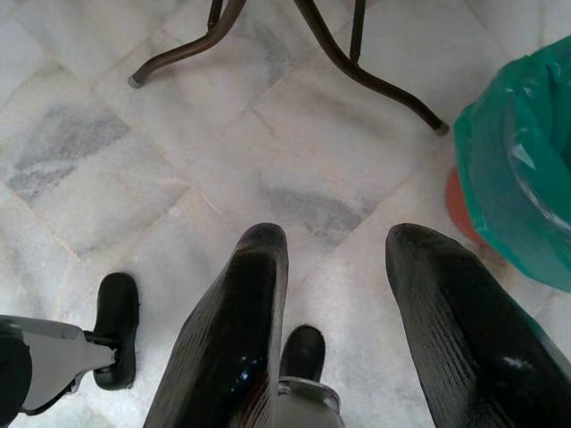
Point to the floor, then give the depth in centimetres. If something is missing from the image, reply 'n/a'.
Answer: <178, 160>, 71.8 cm
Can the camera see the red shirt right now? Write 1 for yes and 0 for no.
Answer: 0
I'd like the distance from the camera to the spot at pixel <285, 216>. Measure in centimetres. Digits only.
Answer: 69.1
